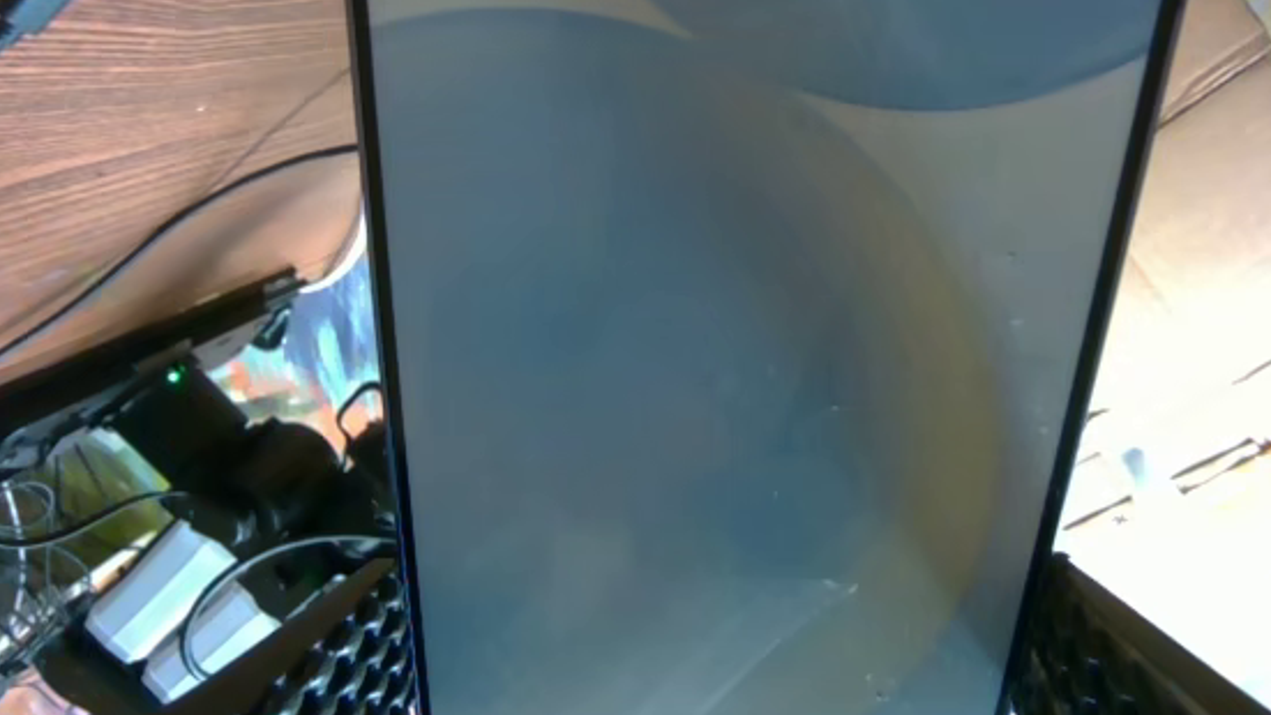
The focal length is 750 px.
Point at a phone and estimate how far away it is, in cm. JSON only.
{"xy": [755, 141], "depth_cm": 7.0}
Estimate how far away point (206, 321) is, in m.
0.528
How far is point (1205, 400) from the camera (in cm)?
90.5
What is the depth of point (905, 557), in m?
0.082
